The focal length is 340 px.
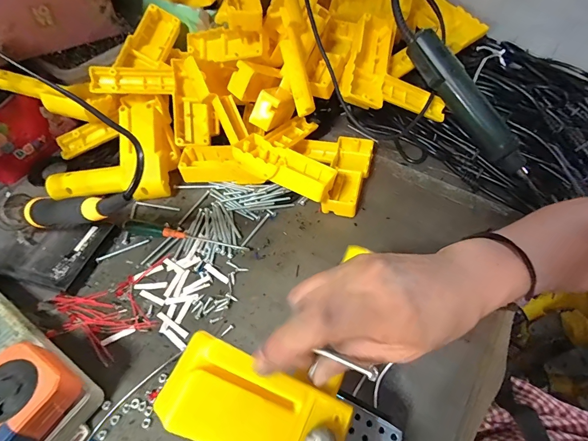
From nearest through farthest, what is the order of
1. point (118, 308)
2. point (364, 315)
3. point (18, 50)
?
point (364, 315), point (118, 308), point (18, 50)

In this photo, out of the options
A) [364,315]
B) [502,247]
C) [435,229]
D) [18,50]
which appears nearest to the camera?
[364,315]

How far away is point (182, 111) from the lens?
466 millimetres

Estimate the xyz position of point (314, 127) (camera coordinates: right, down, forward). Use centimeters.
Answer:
(3.1, -13.1, 47.3)

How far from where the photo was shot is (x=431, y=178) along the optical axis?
436mm

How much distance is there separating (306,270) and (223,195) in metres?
0.149

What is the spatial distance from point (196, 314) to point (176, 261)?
0.068 m

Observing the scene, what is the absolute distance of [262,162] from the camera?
375 millimetres

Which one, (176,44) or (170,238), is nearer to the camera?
(170,238)

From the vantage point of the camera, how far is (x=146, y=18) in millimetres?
486

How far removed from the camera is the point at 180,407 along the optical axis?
6.18 inches

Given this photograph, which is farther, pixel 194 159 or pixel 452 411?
pixel 194 159

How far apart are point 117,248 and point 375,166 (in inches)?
13.29

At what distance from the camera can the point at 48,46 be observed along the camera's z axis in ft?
1.593

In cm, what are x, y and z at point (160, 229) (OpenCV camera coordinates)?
(-15.2, 1.0, 39.9)

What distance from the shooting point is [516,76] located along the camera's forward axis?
47.3cm

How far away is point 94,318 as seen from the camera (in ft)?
1.158

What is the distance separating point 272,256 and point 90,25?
0.434 m

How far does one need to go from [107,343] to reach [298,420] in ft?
0.777

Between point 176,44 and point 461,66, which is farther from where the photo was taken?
point 176,44

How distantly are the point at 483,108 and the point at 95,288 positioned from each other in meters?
0.494

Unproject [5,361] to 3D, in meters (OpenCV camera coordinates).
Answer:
(-0.213, 0.104, 0.267)

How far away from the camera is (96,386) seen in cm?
31.4
